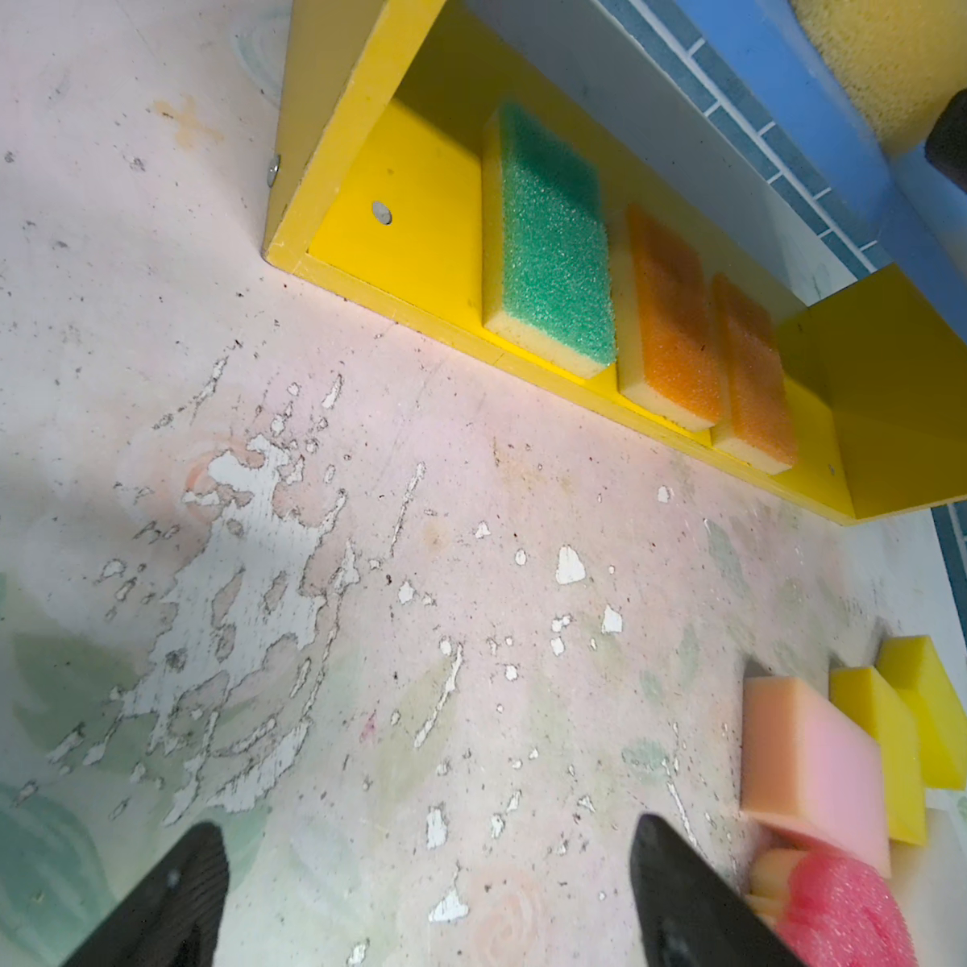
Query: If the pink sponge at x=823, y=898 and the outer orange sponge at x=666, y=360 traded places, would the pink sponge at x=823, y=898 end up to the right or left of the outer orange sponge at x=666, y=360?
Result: left
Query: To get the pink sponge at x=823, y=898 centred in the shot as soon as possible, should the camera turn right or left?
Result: right
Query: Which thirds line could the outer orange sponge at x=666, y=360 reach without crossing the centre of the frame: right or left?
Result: right
